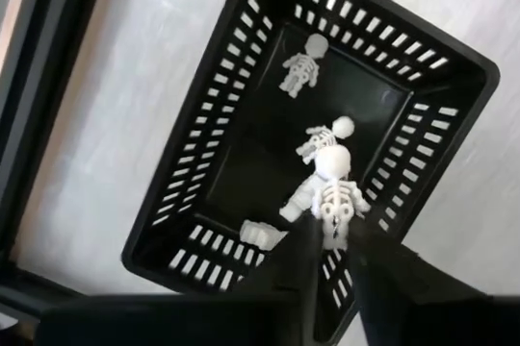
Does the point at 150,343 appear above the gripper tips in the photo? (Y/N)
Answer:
N.
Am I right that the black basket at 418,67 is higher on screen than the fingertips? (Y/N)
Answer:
Y.
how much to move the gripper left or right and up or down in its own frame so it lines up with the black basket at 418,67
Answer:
Right by 4.5 cm, up by 5.3 cm.
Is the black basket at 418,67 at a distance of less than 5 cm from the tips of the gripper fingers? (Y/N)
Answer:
N.
